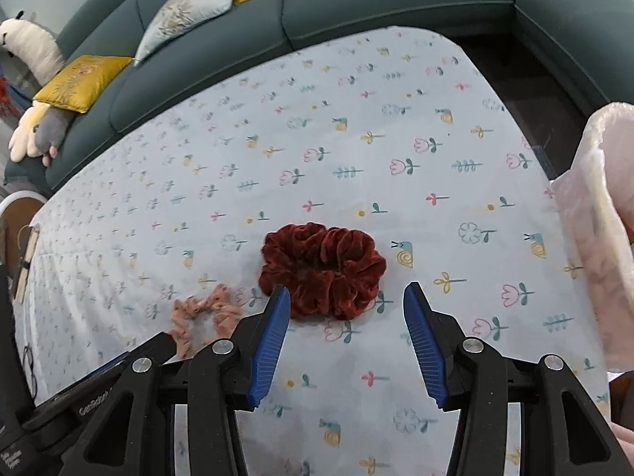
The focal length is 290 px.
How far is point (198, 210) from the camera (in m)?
0.260
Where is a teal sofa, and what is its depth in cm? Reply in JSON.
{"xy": [391, 4], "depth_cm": 57.7}
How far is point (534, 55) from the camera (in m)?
0.618
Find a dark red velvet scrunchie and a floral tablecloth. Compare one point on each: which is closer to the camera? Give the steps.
Dark red velvet scrunchie: at (323, 277), depth ≈ 17.2 cm
Floral tablecloth: at (299, 133), depth ≈ 26.8 cm
Comparison: 17.2 < 26.8
Closer: dark red velvet scrunchie
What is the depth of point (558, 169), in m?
0.626
